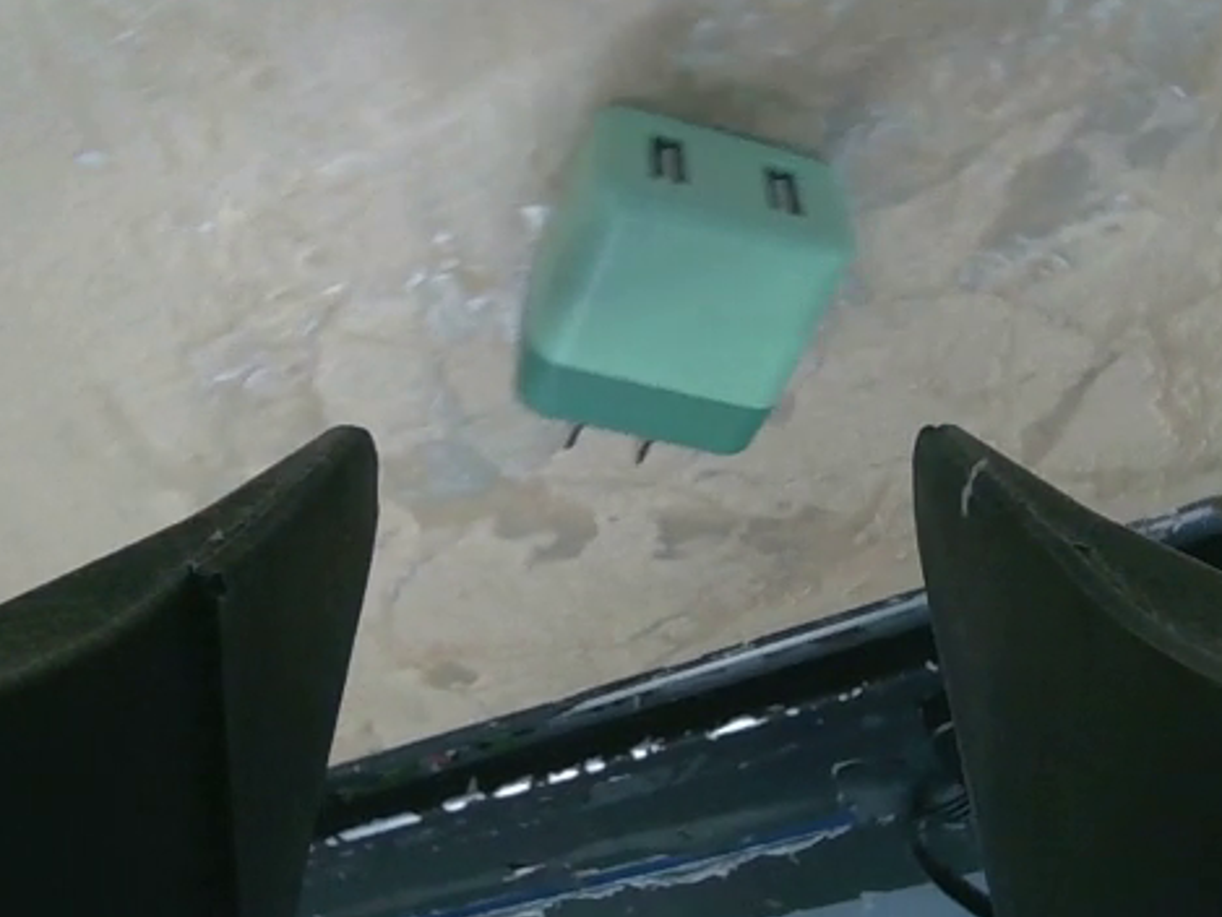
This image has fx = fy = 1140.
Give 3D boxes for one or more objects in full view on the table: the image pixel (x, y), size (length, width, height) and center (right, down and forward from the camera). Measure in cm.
- green power adapter: [681, 280]; [4.3, 4.1, 2.7]; [0.9, -2.9, 17.4] cm

